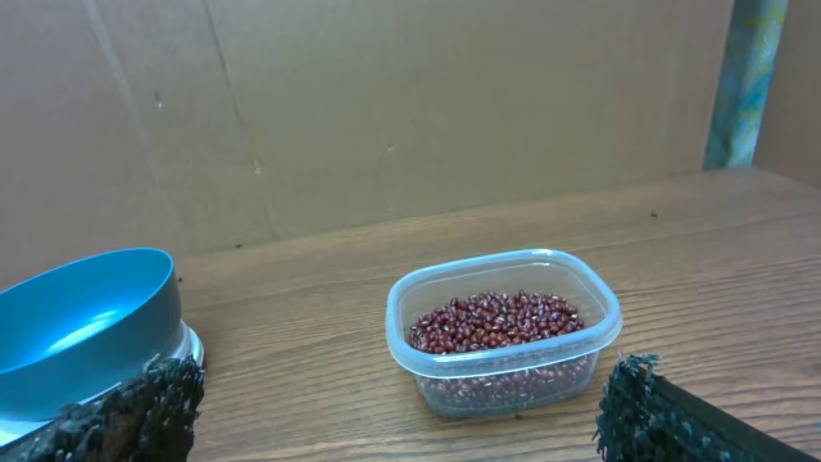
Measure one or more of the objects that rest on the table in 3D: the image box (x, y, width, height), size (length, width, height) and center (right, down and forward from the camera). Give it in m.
- clear plastic container: [386, 249, 236, 168], [0.156, 0.117, 0.074], [0.066, 0.082, 0.318] m

